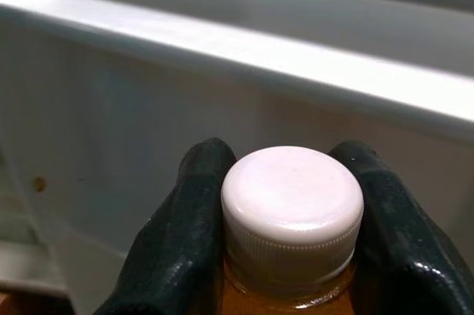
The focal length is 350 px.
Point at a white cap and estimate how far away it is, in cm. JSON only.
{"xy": [291, 194], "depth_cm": 6.6}
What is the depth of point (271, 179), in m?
0.070
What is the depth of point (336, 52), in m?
0.149
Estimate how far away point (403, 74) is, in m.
0.136
